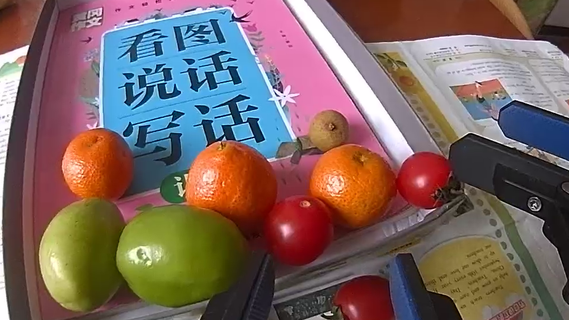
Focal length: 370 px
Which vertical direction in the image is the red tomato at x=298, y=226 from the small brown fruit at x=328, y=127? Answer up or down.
down
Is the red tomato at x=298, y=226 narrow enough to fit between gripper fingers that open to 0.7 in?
No
